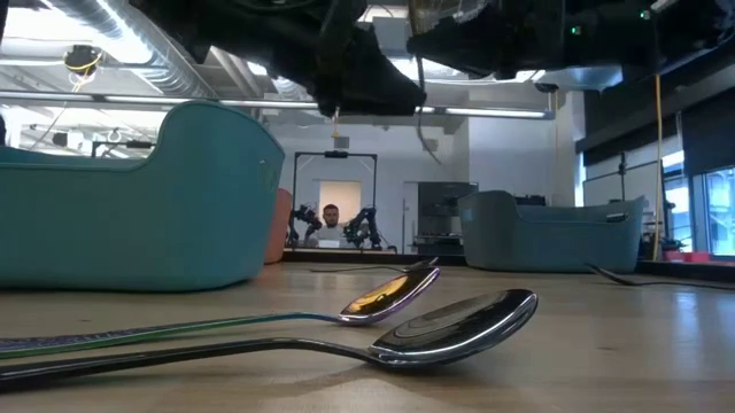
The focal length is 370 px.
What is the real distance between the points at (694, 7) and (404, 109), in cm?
25.4
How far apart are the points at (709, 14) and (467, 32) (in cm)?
19.8
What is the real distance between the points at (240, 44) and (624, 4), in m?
0.33
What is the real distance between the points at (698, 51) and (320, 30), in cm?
33.2
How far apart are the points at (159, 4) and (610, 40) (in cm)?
38.9
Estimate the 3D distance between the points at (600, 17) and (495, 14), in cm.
9.2
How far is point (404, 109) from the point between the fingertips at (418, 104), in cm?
2.0
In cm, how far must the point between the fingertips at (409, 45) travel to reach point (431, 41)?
2.1
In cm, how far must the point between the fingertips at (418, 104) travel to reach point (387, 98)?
4.6
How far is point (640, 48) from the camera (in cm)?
32.8
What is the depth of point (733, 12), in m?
0.33
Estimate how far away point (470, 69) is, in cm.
35.6
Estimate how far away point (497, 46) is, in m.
0.31
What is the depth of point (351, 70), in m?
0.30
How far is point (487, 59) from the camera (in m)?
0.32
